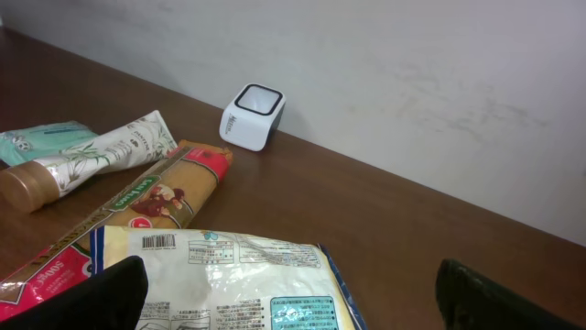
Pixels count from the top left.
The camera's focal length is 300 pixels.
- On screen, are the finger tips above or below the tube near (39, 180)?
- The finger tips appear below the tube near (39, 180) in the photo.
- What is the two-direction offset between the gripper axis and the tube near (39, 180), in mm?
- It's 252 mm left and 66 mm down.
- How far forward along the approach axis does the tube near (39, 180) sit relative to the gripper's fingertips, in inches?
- 7.4 in ahead.
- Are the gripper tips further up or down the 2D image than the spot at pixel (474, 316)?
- The gripper tips are further up in the 2D image.
